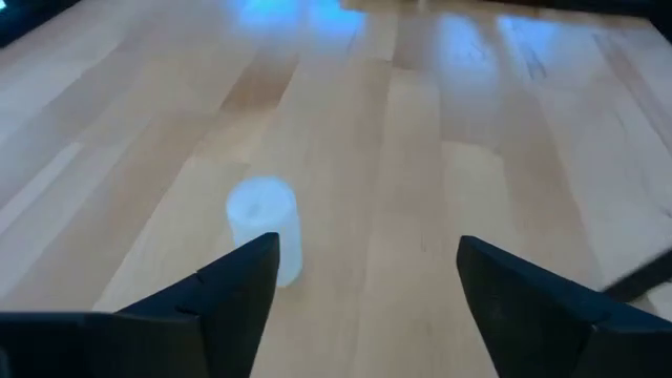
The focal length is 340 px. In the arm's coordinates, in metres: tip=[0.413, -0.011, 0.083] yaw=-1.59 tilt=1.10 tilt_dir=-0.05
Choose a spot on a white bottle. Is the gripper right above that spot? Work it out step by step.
White bottle: pixel (263, 211)
Where the gripper would land: (348, 347)
Offset right in the picture ≈ -0.043 m
Offset up in the picture ≈ 0.035 m
Picture right, in the arm's axes = (cos(yaw), sin(yaw)) = (cos(-1.59), sin(-1.59)) = (-0.019, -1.000)
Picture up, in the arm's axes = (-sin(yaw), cos(yaw)) = (1.000, -0.019)
Move = offset right × picture right + offset up × picture up = -0.043 × (-0.019, -1.000) + 0.035 × (1.000, -0.019) = (0.036, 0.042) m
Goal = tip + move = (0.413, -0.011) + (0.036, 0.042) = (0.449, 0.031) m
Length of the move = √(0.036² + 0.042²) = 0.055 m
Lined up (within 0.02 m)? 0.055 ≥ 0.02, so no
